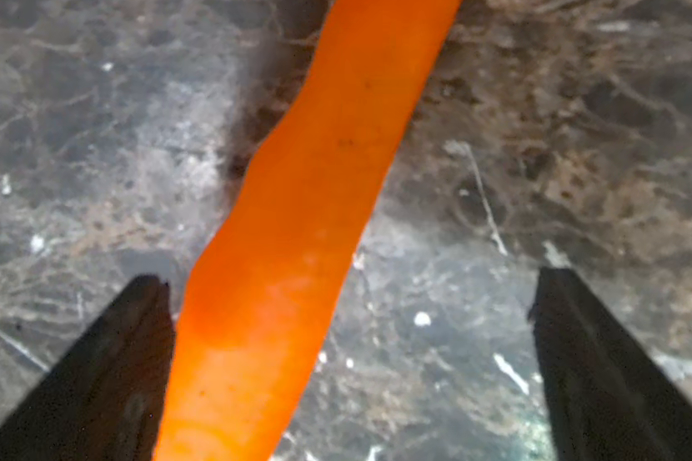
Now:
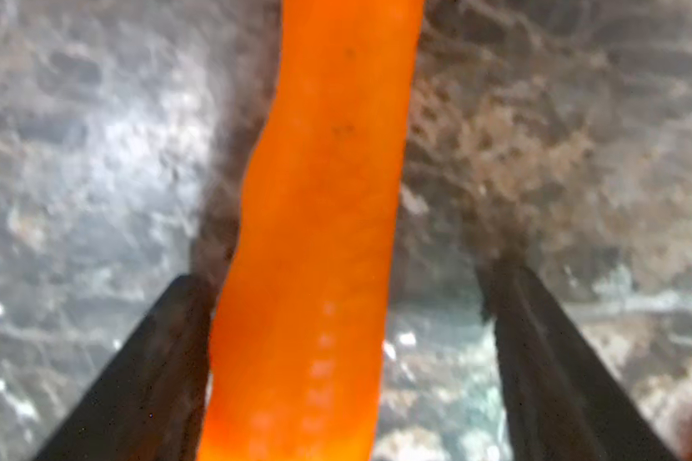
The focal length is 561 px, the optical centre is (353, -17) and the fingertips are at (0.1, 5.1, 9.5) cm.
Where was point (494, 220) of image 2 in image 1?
[630, 279]
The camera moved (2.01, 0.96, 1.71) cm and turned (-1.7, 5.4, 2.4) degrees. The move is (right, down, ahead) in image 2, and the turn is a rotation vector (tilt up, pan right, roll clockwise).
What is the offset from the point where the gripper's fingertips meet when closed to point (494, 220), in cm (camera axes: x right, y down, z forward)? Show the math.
In image 1: (630, 279)
Lens distortion: small
Without the rotation = (630, 279) rotated by (1.7, -5.4, -2.4) degrees = (575, 236)
Shift in x = 575 - 494 = 81 px
Pixels from centre = 575 - 353 = 222 px
Depth = (focal length × move right - pixels from centre × move ahead) / shift = (561 × 2.01 - 222 × 1.71) / 81 = (1127.61 - 379.62) / 81 = 747.99 / 81 = 9.2 cm
Right of the camera ≈ 2.3 cm
Down from the camera ≈ 3.7 cm
From the fingertips = (right, down, depth) - fingertips = (2.3, 3.7, 9.2) - (0.1, 5.1, 9.5) = (2.2, -1.4, -0.3) cm
Would closing now pinch that exact spot? maybe
